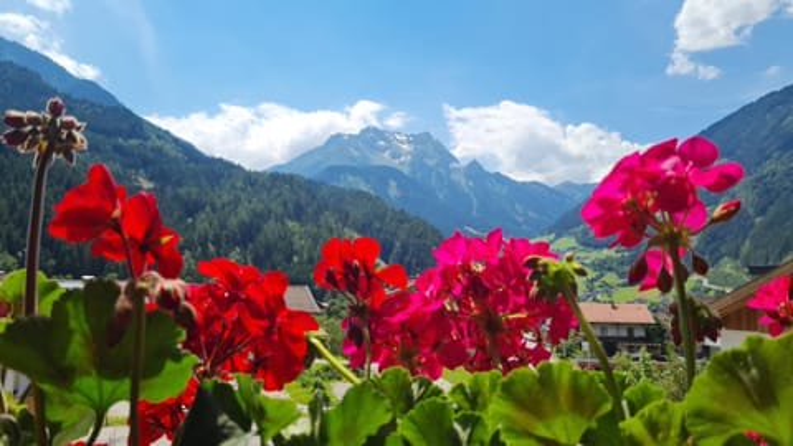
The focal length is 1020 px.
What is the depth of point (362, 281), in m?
0.82
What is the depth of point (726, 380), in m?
0.80
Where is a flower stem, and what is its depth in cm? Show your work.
Location: (683, 314)
Edge pixels: (673, 240), (689, 387)
Apparent size = sqrt((689 - 673)^2 + (387 - 240)^2) = 148 px
Actual size: about 11.8 cm
Depth = focal length * actual size / apparent size = 1020 * 11.8 / 148 = 81.3 cm
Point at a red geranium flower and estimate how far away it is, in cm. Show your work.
Location: (246, 324)
Edge pixels: (199, 263), (296, 377)
Apparent size = sqrt((296 - 199)^2 + (377 - 263)^2) = 150 px
Actual size: about 12.0 cm
Depth = focal length * actual size / apparent size = 1020 * 12.0 / 150 = 81.6 cm
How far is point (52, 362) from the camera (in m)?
0.80
